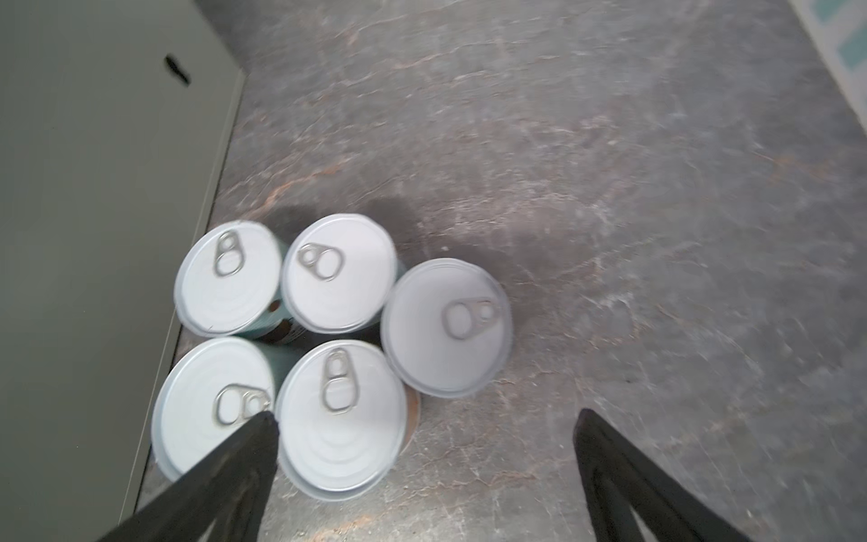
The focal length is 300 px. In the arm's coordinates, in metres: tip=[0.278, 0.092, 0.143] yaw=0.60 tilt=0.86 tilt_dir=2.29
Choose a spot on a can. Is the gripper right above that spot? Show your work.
Can: at (447, 315)
Going straight down, the gripper lands at: (447, 407)
Gap right in the picture ≈ 0.004 m
Gap up in the picture ≈ 0.049 m
Picture right, in the arm's axes = (cos(yaw), sin(yaw)) = (cos(0.60), sin(0.60)) = (0.825, 0.565)
Picture up, in the arm's axes = (-sin(yaw), cos(yaw)) = (-0.565, 0.825)
Move = gap right * picture right + gap up * picture up = 0.004 * (0.825, 0.565) + 0.049 * (-0.565, 0.825) = (-0.024, 0.043) m
Target = tip + move = (0.278, 0.092) + (-0.024, 0.043) = (0.254, 0.135) m
Length of the move = sqrt((-0.024)^2 + 0.043^2) = 0.049 m
Lined up (within 0.02 m)? 0.049 >= 0.02, so no
